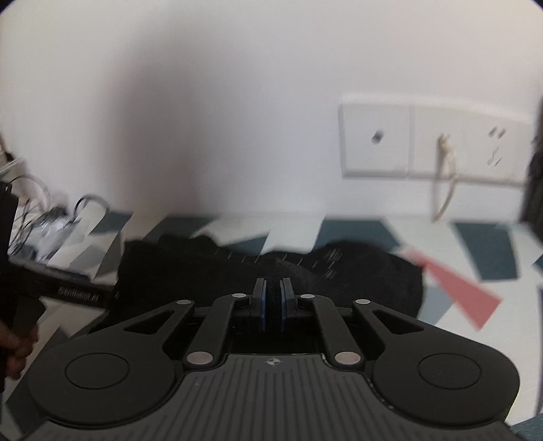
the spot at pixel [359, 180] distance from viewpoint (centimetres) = 29
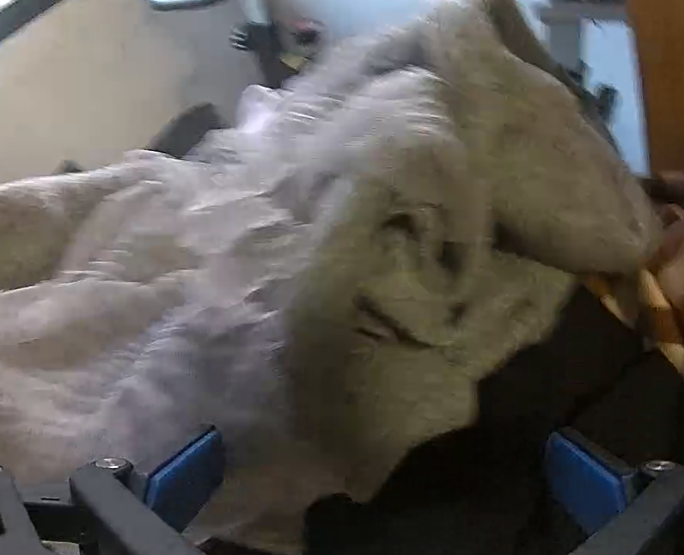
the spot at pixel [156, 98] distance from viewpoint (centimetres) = 136
